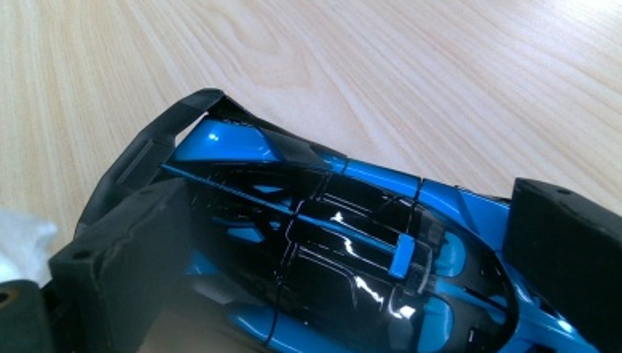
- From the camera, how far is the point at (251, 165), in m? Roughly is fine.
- It's roughly 0.11 m from the lens.
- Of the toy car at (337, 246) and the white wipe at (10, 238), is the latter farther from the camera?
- yep
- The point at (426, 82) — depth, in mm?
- That's 164 mm.
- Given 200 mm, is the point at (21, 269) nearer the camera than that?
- yep
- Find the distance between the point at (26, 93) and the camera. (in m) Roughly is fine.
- It's about 0.18 m away.
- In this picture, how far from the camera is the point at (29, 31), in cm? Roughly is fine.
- Its depth is about 21 cm.
